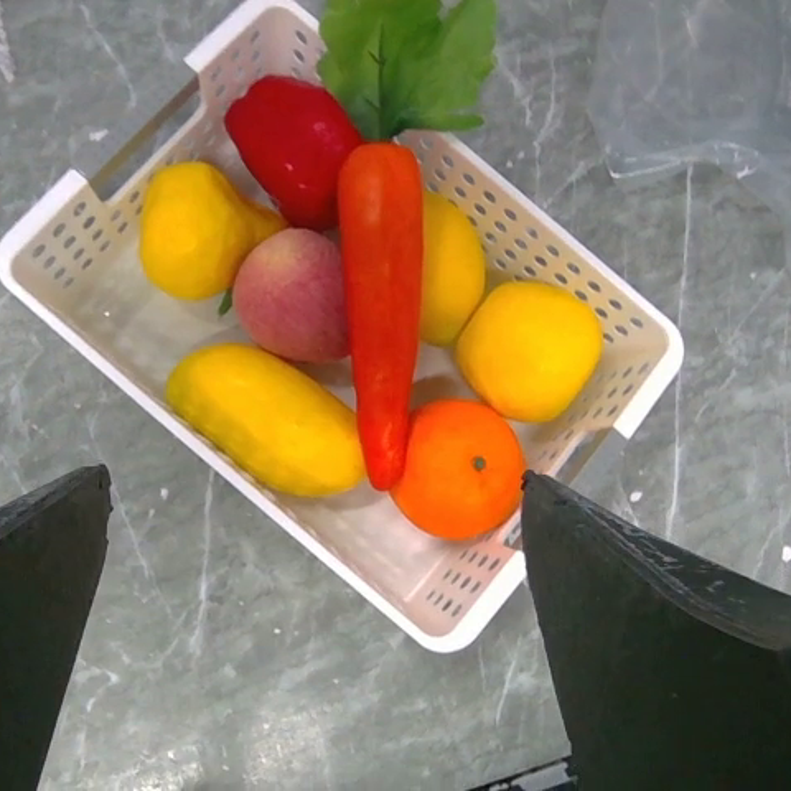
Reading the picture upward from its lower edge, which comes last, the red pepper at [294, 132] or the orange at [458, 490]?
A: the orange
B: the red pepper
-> B: the red pepper
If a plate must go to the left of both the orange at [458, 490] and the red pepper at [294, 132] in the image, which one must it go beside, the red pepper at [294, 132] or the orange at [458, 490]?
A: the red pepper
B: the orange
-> A: the red pepper
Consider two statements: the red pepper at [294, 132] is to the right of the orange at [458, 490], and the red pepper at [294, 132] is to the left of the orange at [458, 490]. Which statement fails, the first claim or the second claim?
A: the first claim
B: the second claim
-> A: the first claim
